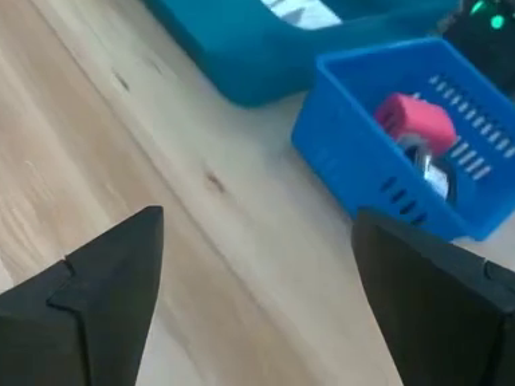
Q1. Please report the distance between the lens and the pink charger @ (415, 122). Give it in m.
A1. 0.273 meters

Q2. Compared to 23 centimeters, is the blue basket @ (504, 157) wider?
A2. nope

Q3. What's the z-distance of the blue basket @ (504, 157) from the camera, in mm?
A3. 294 millimeters

